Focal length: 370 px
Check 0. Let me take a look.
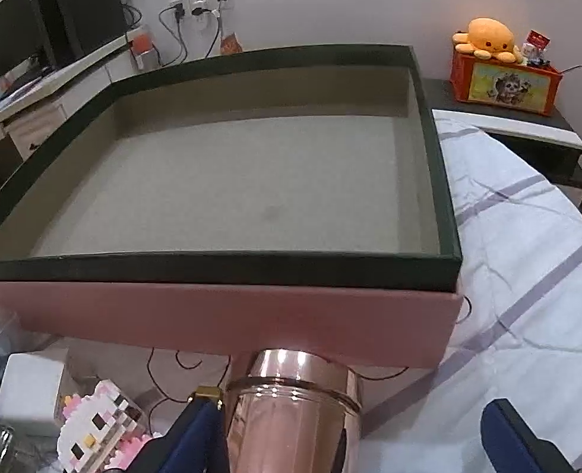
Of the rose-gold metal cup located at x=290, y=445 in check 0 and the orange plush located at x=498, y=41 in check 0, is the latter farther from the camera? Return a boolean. True
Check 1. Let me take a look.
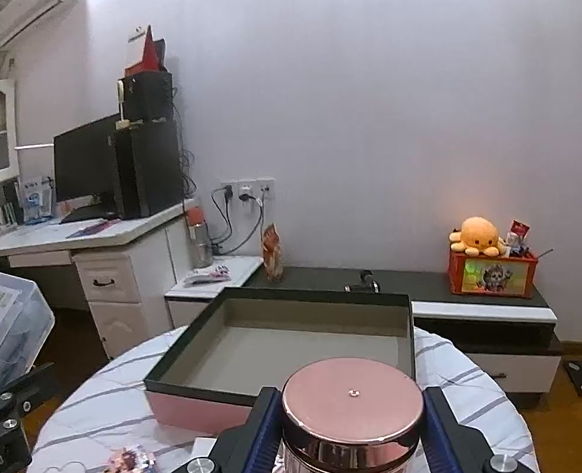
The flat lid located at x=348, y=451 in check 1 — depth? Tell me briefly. It's about 3.2 inches away.
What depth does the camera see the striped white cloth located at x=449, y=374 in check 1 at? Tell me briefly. It's about 15.0 inches away.
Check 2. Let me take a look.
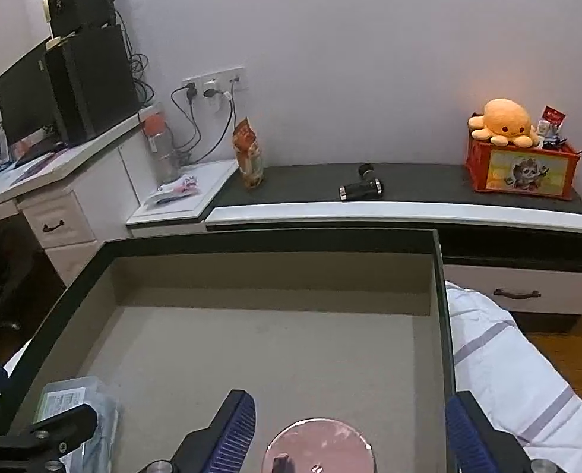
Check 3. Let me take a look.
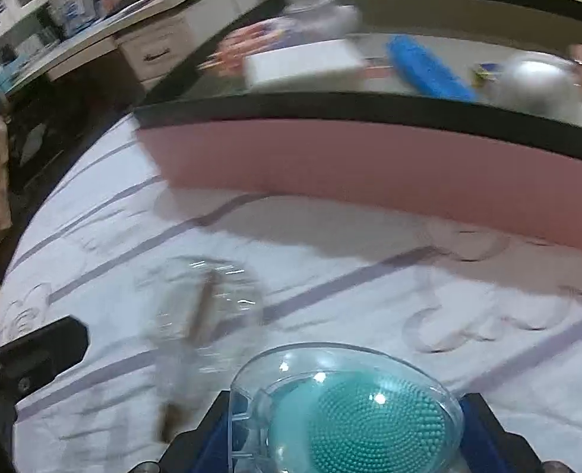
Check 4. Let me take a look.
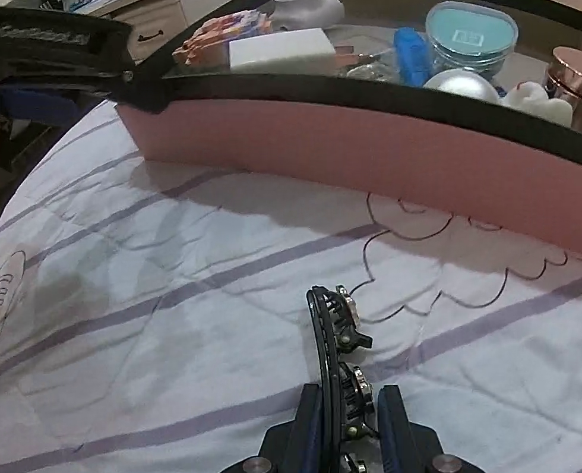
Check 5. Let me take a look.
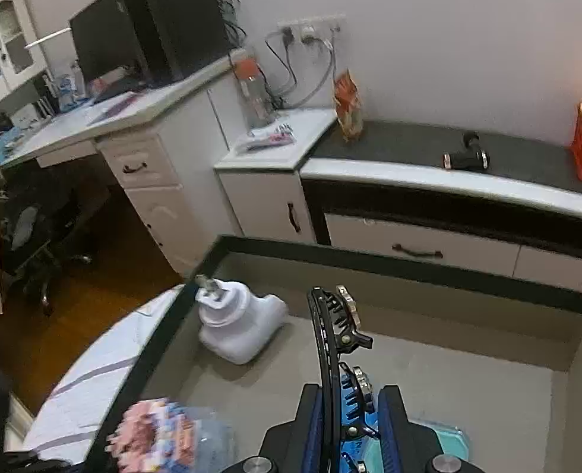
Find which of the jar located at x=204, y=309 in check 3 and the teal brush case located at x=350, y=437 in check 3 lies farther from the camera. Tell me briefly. Looks like the jar.
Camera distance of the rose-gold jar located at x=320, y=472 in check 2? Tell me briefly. About 4.5 inches.
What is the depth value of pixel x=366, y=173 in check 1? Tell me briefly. Around 56.1 inches.
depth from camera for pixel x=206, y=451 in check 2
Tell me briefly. Around 3.1 inches.
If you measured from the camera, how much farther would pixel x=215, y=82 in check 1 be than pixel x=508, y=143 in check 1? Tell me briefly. Roughly 9.6 inches farther from the camera.
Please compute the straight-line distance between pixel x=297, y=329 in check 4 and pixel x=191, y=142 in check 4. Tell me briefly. They're about 4.8 inches apart.
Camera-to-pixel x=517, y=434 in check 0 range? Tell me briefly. 2.7 inches from the camera.
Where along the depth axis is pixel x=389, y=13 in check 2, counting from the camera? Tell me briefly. The camera is 37.4 inches from pixel x=389, y=13 in check 2.
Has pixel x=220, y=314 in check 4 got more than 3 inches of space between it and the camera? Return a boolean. True
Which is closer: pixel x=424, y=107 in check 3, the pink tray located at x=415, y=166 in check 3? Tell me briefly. I'd say pixel x=424, y=107 in check 3.
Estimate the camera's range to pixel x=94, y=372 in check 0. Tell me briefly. Its depth is about 5.9 inches.
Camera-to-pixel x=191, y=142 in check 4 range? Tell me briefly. Maybe 7.6 inches.
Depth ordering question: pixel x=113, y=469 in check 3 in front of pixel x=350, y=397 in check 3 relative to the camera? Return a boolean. False
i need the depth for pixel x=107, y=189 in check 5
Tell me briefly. Pixel x=107, y=189 in check 5 sits about 91.8 inches away.
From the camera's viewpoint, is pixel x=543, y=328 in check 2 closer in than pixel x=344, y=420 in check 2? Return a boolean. False
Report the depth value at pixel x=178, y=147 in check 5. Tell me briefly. 40.4 inches from the camera.
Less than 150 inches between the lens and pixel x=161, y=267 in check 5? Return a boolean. True
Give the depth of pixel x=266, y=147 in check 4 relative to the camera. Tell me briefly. That's 6.8 inches.
